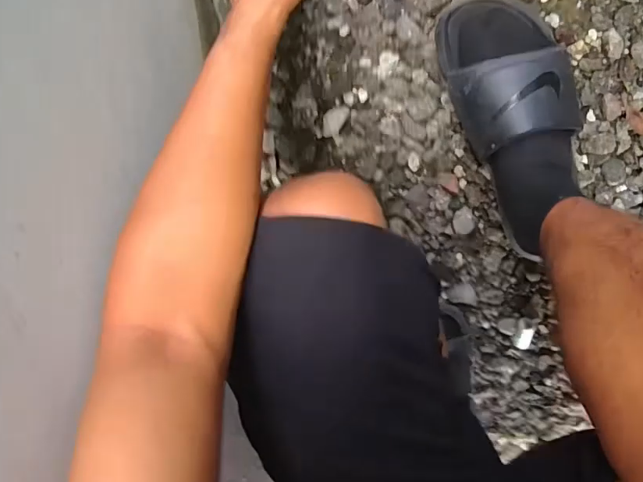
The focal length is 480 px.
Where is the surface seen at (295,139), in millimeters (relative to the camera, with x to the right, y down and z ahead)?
(-30, -108, 511)

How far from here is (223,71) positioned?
28.6 cm

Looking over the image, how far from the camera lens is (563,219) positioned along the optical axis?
32.6cm

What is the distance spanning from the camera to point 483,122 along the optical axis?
39.7 cm

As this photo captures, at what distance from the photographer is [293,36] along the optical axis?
0.47m

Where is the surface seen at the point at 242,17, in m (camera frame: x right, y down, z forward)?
(-0.060, -0.148, 0.297)

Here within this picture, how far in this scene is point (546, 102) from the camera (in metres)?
0.37

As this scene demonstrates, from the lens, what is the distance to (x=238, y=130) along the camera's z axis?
11.02 inches

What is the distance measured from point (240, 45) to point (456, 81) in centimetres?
20.9

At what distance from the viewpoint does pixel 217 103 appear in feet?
0.92

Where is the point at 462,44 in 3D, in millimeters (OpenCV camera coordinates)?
(125, -185, 407)

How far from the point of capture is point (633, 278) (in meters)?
0.22

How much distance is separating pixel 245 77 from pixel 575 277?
24.1 cm

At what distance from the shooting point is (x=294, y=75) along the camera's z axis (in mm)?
480
